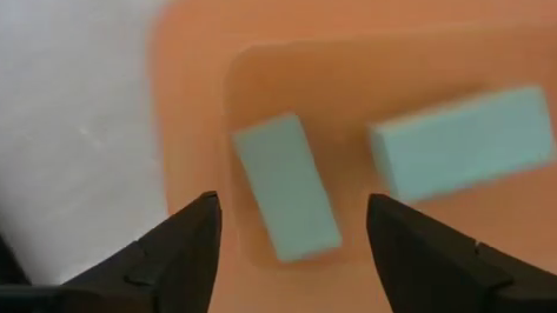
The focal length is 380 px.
### How much is the width of the mint-teal block @ column 272, row 146? Use a full sentence.
Side to side, the width of the mint-teal block @ column 272, row 146 is about 28 mm.

### What is the depth value of the mint-teal block @ column 272, row 146? Use a full sentence.
In this image, the depth of the mint-teal block @ column 272, row 146 is roughly 158 mm.

### Before I go further, how long is the mint-teal block @ column 272, row 146? Use a full sentence.
In the real world, the longest dimension of the mint-teal block @ column 272, row 146 is about 60 mm.

